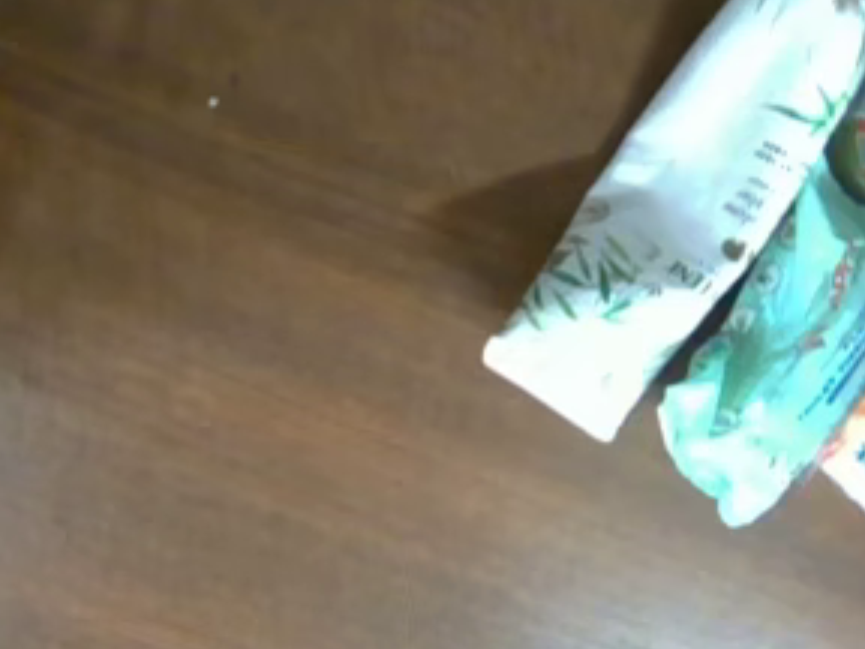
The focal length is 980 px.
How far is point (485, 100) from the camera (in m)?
0.36
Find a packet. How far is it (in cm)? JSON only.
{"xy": [845, 280], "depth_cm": 33.0}
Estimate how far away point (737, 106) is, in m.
0.33
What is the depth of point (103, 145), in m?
0.35
